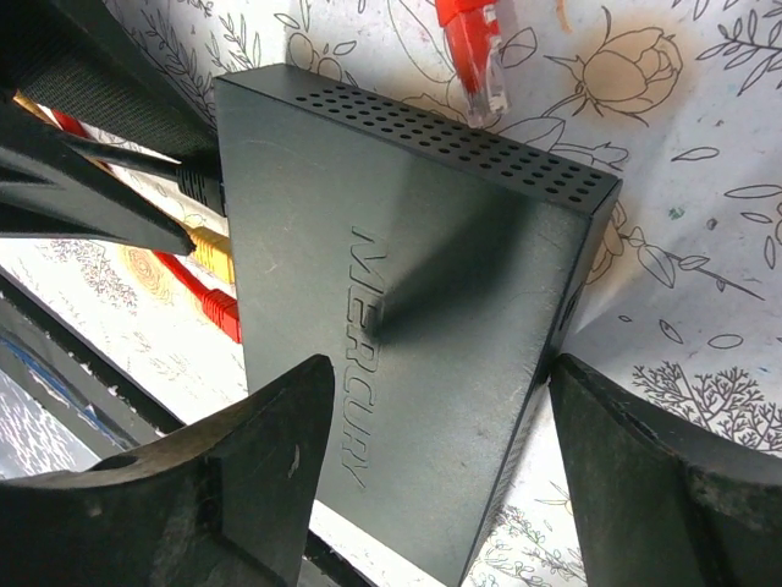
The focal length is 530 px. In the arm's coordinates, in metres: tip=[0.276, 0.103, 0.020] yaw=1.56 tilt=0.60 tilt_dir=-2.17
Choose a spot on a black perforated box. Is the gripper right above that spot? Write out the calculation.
Black perforated box: at (416, 226)
Going straight down, the gripper lands at: (442, 364)
Error right in the image: about -0.001 m
Error up in the image: about 0.045 m
Image right, in the arm's axes = (cos(yaw), sin(yaw)) = (cos(1.56), sin(1.56)) = (0.011, 1.000)
Image up, in the arm's axes = (-sin(yaw), cos(yaw)) = (-1.000, 0.011)
Move = error right * image right + error up * image up = -0.001 * (0.011, 1.000) + 0.045 * (-1.000, 0.011) = (-0.045, -0.001) m
Goal = tip + move = (0.276, 0.103) + (-0.045, -0.001) = (0.231, 0.102) m
Length of the move = sqrt((-0.045)^2 + (-0.001)^2) = 0.045 m
Lined up (within 0.02 m)? 0.045 >= 0.02, so no
